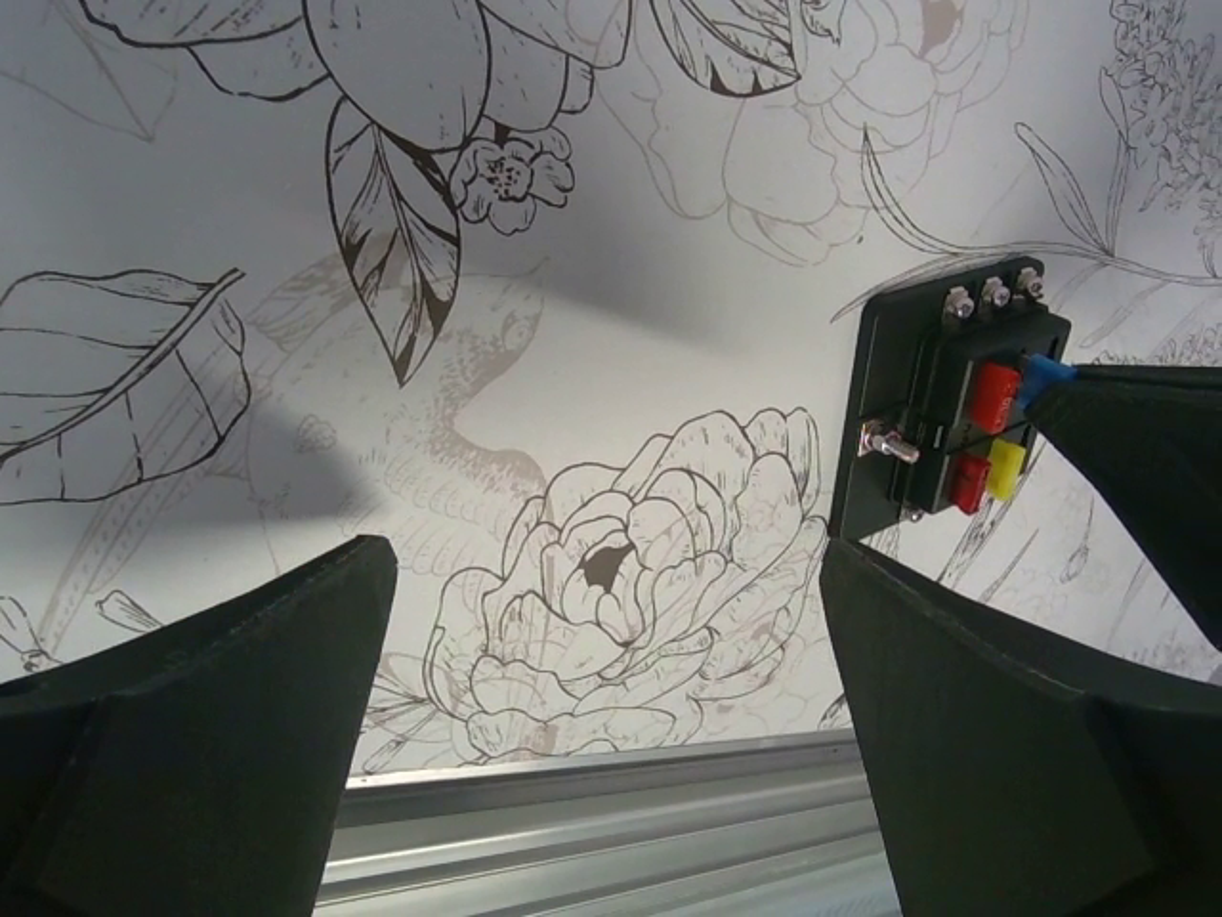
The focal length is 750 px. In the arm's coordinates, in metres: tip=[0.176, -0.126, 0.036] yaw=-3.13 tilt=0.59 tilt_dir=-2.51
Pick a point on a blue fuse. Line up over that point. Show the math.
Blue fuse: at (1041, 373)
Spot straight below the gripper: (515, 471)
Offset right in the image ≈ 0.147 m
Offset up in the image ≈ 0.005 m
Image right, in the arm's axes = (cos(yaw), sin(yaw)) = (cos(-3.13), sin(-3.13)) = (-1.000, -0.012)
Image up, in the arm's axes = (-sin(yaw), cos(yaw)) = (0.012, -1.000)
Move = offset right · image right + offset up · image up = 0.147 · (-1.000, -0.012) + 0.005 · (0.012, -1.000) = (-0.147, -0.007) m
Goal = tip + move = (0.176, -0.126) + (-0.147, -0.007) = (0.029, -0.133) m
Length of the move = √((-0.147)² + (-0.007)²) = 0.147 m
Lined up to begin with (within 0.02 m)? 0.147 ≥ 0.02, so no
